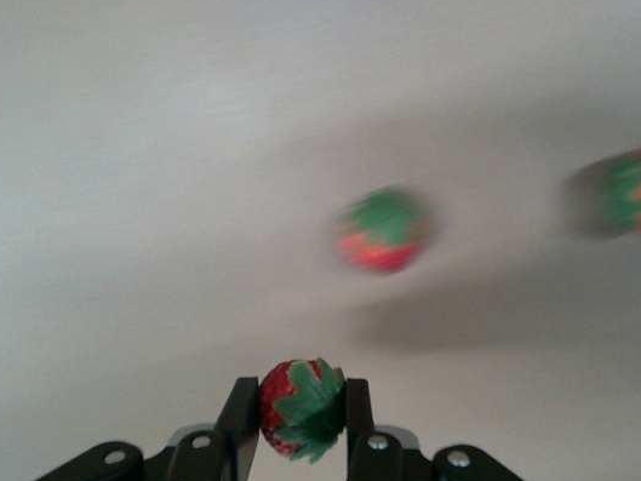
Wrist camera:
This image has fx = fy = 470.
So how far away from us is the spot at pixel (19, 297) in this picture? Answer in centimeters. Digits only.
24.9
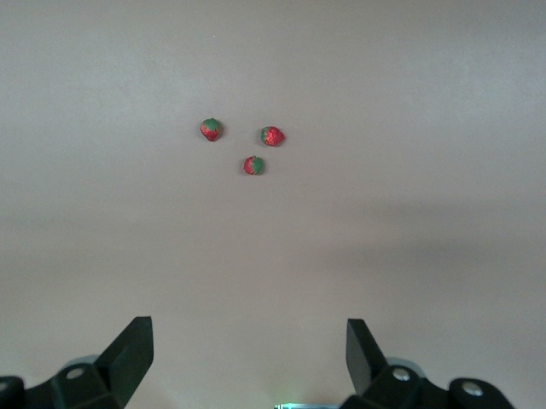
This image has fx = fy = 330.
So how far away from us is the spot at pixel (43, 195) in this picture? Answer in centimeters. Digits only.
59.9
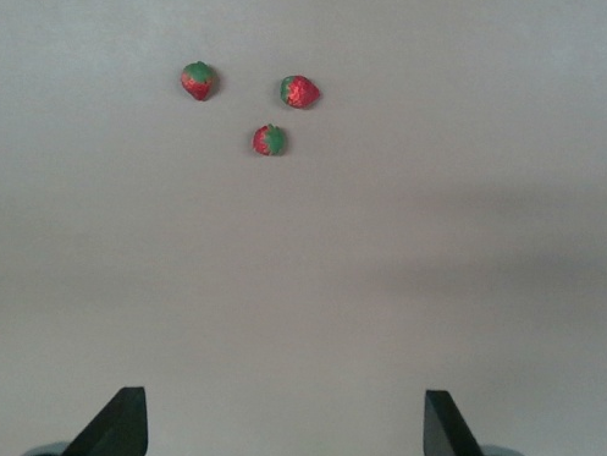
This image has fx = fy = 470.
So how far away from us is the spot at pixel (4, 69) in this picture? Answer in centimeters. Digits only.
50.4
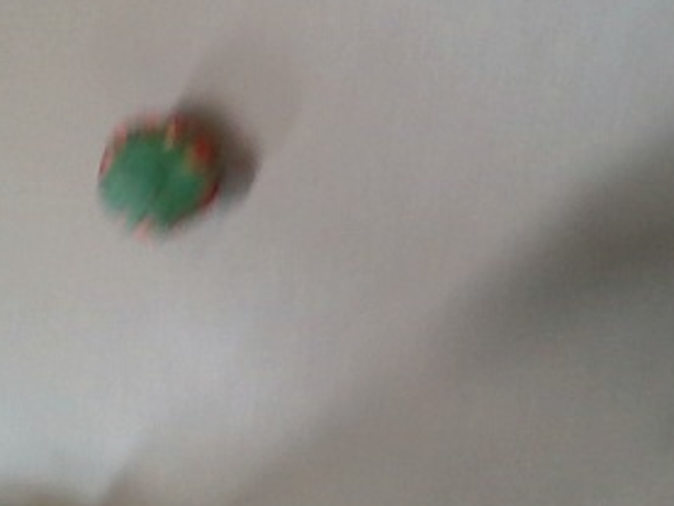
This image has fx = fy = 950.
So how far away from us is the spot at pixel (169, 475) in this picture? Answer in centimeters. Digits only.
32.8
